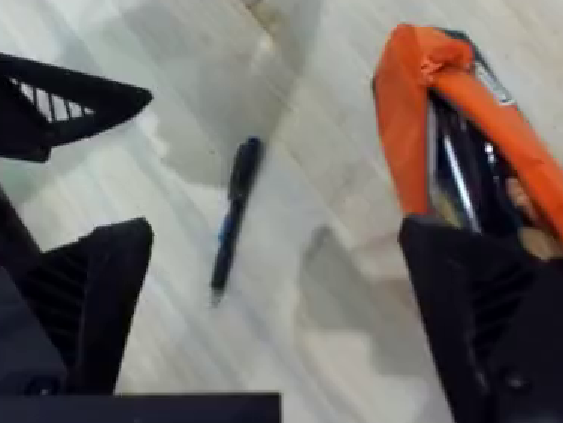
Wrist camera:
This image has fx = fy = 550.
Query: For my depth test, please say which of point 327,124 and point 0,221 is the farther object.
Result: point 0,221
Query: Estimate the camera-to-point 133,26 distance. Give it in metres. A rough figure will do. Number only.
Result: 0.48
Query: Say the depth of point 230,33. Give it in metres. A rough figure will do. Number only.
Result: 0.45
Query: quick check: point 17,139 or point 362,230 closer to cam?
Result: point 17,139
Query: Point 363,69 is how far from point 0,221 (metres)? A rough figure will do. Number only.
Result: 0.36
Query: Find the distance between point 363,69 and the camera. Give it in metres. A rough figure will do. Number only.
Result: 0.42
